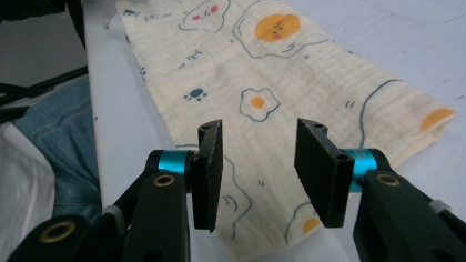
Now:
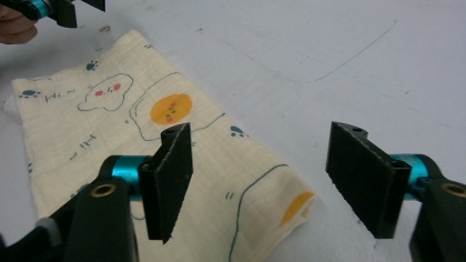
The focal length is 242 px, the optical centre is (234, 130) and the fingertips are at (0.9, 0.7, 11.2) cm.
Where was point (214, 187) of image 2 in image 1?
[332, 96]
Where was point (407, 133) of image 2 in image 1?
out of view
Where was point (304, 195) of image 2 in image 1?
[444, 110]
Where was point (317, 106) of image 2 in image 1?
[446, 45]
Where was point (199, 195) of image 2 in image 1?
[315, 105]
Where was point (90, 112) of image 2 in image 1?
[192, 32]
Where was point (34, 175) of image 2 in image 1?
[149, 77]
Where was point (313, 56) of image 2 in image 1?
out of view
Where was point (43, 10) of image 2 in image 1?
out of view
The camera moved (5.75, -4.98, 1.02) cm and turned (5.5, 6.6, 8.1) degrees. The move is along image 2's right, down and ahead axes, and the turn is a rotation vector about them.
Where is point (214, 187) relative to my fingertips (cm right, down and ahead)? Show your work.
Same point in image 1: (332, 96)
Lens distortion: small
Corrected for the turn = (332, 96) rotated by (-5.5, -6.6, -8.1) degrees = (296, 109)
Parallax in x = 296 − 214 = 82 px
Pixels from centre = 296 − 234 = 62 px
Depth = (focal length × move right − pixels from centre × move ahead) / parallax = (242 × 5.75 − 62 × 1.02) / 82 = (1391.5 − 63.24) / 82 = 1328.26 / 82 = 16.2 cm
Right of the camera = (x − centre x) × depth / focal length = (214 − 234) × 16.2 / 242 = -1.3 cm
Down from the camera = (y − centre y) × depth / focal length = (187 − 130) × 16.2 / 242 = 3.8 cm
From the fingertips = (right, down, depth) − fingertips = (-1.3, 3.8, 16.2) − (0.9, 0.7, 11.2) = (-2.2, 3.1, 5.0) cm
Would closing now pinch that exact spot? no
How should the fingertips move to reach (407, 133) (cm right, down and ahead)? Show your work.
Same point in image 1: out of view, so can't triangulate
Estimated depth ≈ 15.8 cm
Right of the camera = (x − centre x) × depth / focal length = (407 − 234) × 15.8 / 242 = 11.3 cm
Down from the camera = (y − centre y) × depth / focal length = (133 − 130) × 15.8 / 242 = 0.2 cm
From the fingertips = (right, down, depth) − fingertips = (11.3, 0.2, 15.8) − (0.9, 0.7, 11.2) = (10.4, -0.5, 4.6) cm
Would closing now pinch that exact spot? no
